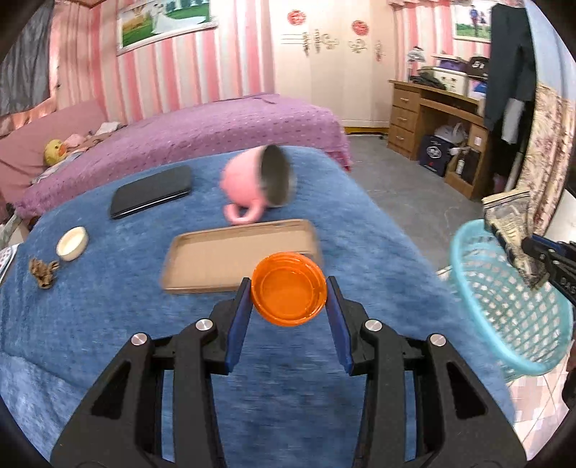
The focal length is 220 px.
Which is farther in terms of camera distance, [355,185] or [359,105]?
[359,105]

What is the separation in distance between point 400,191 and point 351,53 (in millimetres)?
1786

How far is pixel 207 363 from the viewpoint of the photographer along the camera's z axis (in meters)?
0.060

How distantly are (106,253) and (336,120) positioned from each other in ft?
3.334

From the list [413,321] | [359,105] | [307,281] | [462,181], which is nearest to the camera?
[307,281]

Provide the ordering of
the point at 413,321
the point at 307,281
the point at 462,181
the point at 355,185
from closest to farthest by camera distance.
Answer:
the point at 307,281 < the point at 413,321 < the point at 355,185 < the point at 462,181

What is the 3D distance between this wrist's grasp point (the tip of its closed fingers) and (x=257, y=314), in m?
0.050

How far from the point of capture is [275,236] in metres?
0.225

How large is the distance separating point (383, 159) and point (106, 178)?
79.06 inches

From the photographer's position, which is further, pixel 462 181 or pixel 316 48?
pixel 316 48

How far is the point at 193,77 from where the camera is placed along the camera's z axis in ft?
6.776

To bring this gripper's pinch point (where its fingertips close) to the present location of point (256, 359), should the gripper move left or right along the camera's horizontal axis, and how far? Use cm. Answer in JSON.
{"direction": "left", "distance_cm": 2.1}

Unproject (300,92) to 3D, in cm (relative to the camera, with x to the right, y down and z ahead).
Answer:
(13.6, -143.0, 201.6)

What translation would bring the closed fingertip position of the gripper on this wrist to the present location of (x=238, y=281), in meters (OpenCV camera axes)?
(-0.042, 0.011, 0.055)

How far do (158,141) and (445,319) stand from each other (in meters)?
1.088

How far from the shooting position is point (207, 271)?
0.195 m

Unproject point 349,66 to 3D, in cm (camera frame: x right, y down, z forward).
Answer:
(68.2, -181.1, 192.6)

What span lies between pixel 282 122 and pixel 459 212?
1.196 meters

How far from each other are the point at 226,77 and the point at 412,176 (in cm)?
235.8

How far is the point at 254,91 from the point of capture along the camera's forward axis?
2404 millimetres

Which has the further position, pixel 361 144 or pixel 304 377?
pixel 361 144

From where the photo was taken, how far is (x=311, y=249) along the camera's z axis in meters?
0.208

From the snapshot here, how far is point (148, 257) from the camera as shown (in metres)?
0.213

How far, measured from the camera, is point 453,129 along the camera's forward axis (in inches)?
52.81

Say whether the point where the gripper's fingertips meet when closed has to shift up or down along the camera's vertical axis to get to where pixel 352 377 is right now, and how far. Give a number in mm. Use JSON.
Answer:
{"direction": "down", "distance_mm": 62}

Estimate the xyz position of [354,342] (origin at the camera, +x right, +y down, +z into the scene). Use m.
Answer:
(0.024, 0.040, 0.069)

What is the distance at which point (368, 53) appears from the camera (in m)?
1.851
